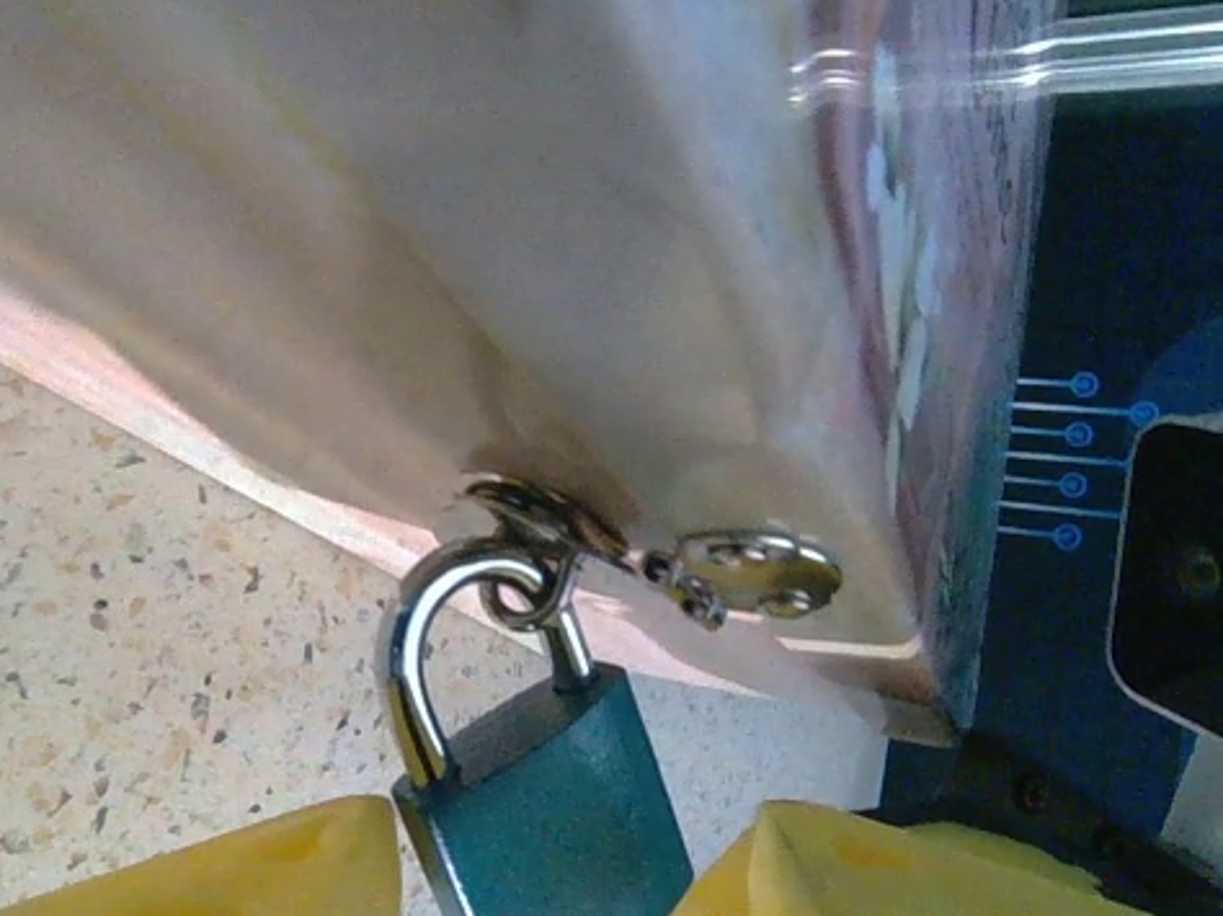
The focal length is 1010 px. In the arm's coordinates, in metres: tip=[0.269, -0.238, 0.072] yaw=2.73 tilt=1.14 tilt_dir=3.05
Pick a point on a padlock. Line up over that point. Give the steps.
Padlock: at (579, 876)
Going straight down, the gripper lands at: (573, 850)
Error right in the image ≈ -0.002 m
Error up in the image ≈ -0.001 m
Image right, in the arm's axes = (cos(yaw), sin(yaw)) = (cos(2.73), sin(2.73)) = (-0.916, 0.400)
Image up, in the arm's axes = (-sin(yaw), cos(yaw)) = (-0.400, -0.916)
Move = error right * image right + error up * image up = -0.002 * (-0.916, 0.400) + (-0.001) * (-0.400, -0.916) = (0.002, 0.000) m
New position = tip + move = (0.269, -0.238) + (0.002, 0.000) = (0.271, -0.238) m
Distance to move = sqrt(0.002^2 + 0.000^2) = 0.002 m
Lined up to begin with (within 0.02 m)? 0.002 < 0.02, so yes
